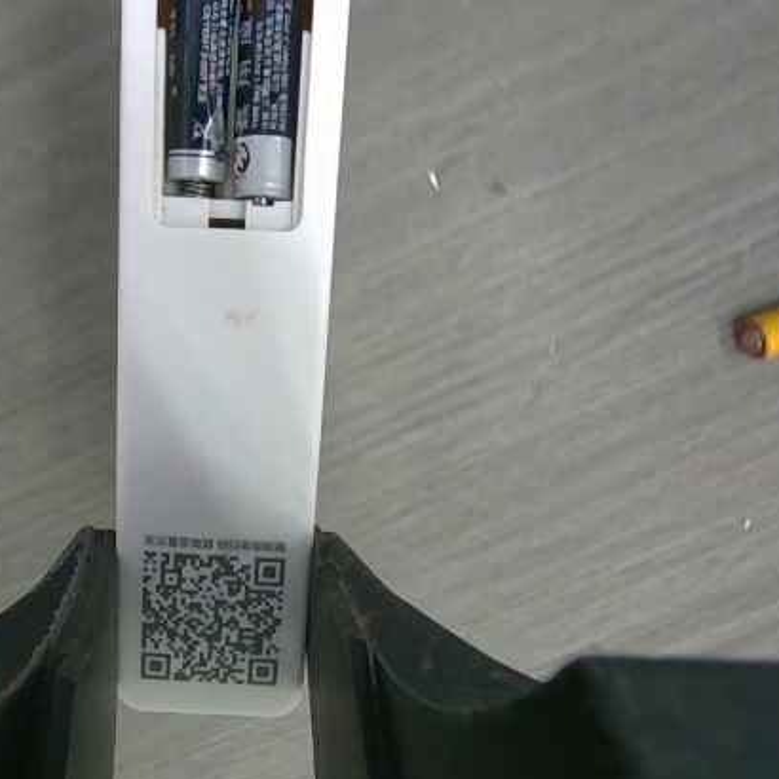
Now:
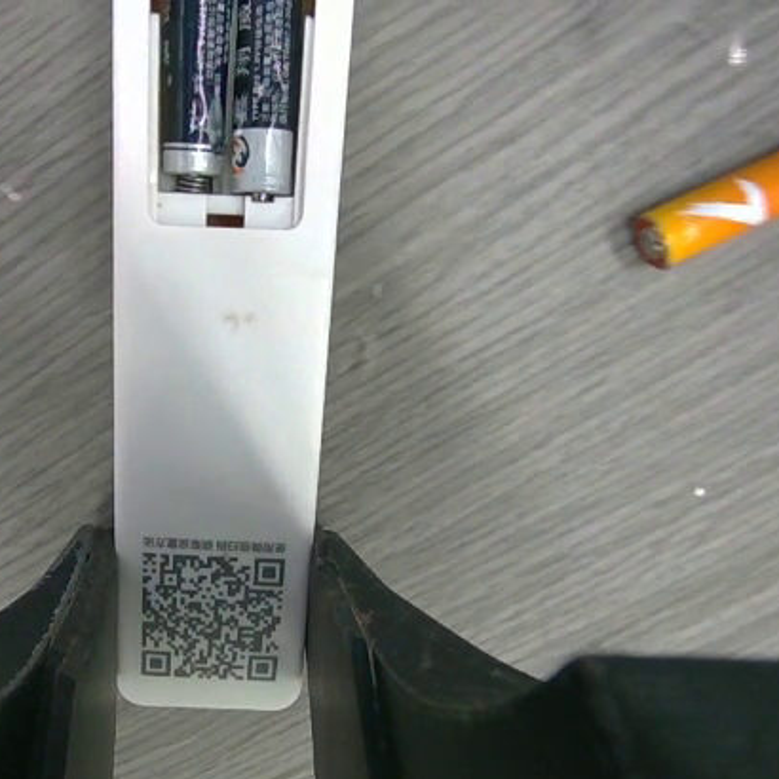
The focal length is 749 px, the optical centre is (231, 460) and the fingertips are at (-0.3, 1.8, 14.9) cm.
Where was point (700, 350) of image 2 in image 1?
[763, 419]
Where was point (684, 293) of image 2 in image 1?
[761, 377]
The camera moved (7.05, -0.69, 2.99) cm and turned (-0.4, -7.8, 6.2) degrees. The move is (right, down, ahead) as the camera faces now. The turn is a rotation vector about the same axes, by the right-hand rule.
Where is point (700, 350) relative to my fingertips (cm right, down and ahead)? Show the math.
Match in image 1: (763, 419)
Lens distortion: small
Corrected for the turn = (763, 419) rotated by (0.4, 7.8, -6.2) degrees = (925, 339)
Disparity in x = 925 - 700 = 225 px
Pixels from centre = 925 - 231 = 694 px
Depth = (focal length * move right - pixels from centre * move ahead) / disparity = (749 * 7.05 - 694 * 2.99) / 225 = (5280.45 - 2075.06) / 225 = 3205.39 / 225 = 14.2 cm
Right of the camera = (x - centre x) * depth / focal length = (700 - 231) * 14.2 / 749 = 8.9 cm
Down from the camera = (y - centre y) * depth / focal length = (350 - 460) * 14.2 / 749 = -2.1 cm
From the fingertips = (right, down, depth) - fingertips = (8.9, -2.1, 14.2) - (-0.3, 1.8, 14.9) = (9.2, -3.9, -0.7) cm
Between the fingers? no
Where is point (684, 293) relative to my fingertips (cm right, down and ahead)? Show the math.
Match in image 1: (761, 377)
Lens distortion: small
Corrected for the turn = (761, 377) rotated by (0.4, 7.8, -6.2) degrees = (918, 292)
Disparity in x = 918 - 684 = 234 px
Pixels from centre = 918 - 231 = 687 px
Depth = (focal length * move right - pixels from centre * move ahead) / disparity = (749 * 7.05 - 687 * 2.99) / 234 = (5280.45 - 2054.13) / 234 = 3226.32 / 234 = 13.8 cm
Right of the camera: about 8.5 cm
Down from the camera: about -3.1 cm
From the fingertips = (right, down, depth) - fingertips = (8.5, -3.1, 13.8) - (-0.3, 1.8, 14.9) = (8.8, -4.9, -1.1) cm
Between the fingers? no
